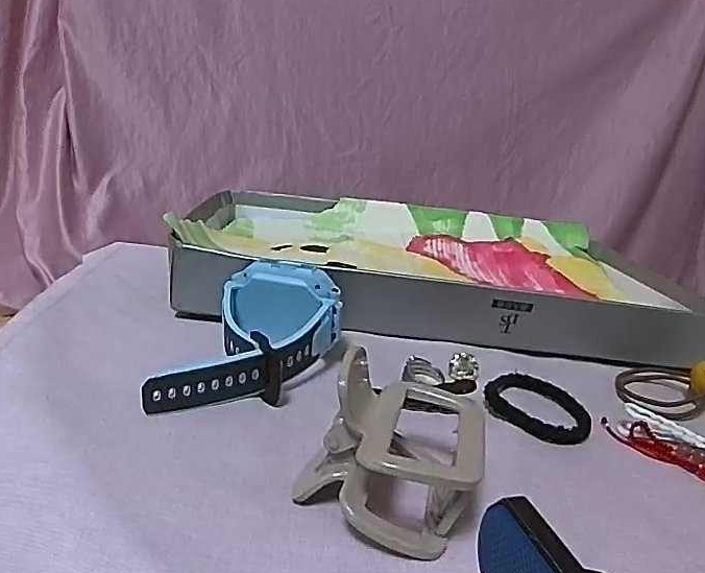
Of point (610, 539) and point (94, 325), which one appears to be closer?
point (610, 539)

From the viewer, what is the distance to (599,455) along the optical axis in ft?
0.832

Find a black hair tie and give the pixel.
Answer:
(537, 409)

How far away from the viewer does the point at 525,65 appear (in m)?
1.160

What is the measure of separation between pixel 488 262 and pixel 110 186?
718mm

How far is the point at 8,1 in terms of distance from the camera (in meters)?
0.984

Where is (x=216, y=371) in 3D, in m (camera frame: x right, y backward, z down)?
(-0.051, -0.237, 0.032)

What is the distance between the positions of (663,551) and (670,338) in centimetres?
18.7

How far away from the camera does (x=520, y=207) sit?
1.211m

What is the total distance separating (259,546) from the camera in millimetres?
169

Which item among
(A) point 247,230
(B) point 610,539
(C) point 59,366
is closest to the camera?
(B) point 610,539

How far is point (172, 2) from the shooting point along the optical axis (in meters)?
1.038

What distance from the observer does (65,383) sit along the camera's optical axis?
0.236m

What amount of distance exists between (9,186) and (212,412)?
0.968 metres

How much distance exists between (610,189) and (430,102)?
396 mm

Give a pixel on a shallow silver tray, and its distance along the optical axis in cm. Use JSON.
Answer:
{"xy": [527, 326], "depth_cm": 34.0}

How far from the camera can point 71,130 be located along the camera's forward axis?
0.993m

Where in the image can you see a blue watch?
(256, 323)

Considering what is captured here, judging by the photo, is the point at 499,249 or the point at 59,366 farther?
the point at 499,249

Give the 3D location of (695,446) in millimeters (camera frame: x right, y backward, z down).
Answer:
(166, -267, 70)
